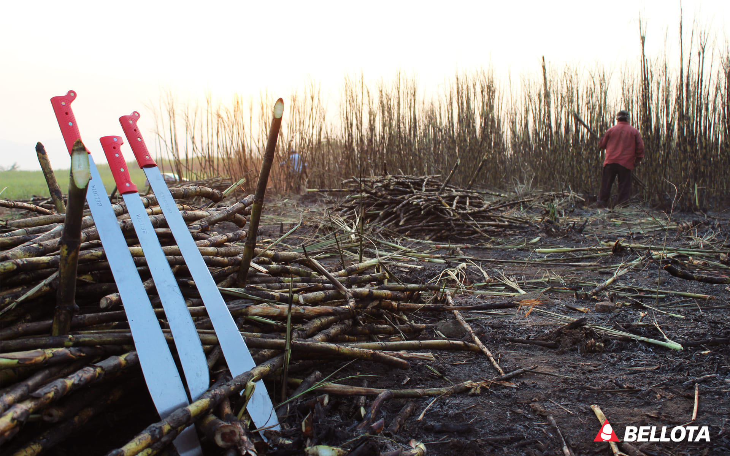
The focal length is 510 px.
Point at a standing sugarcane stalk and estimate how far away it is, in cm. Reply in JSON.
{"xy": [72, 240], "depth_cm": 94.5}
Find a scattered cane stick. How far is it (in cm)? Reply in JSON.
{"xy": [260, 193], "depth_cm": 120.4}
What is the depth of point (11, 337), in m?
1.061
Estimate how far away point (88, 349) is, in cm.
106.4
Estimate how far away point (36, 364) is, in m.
0.966
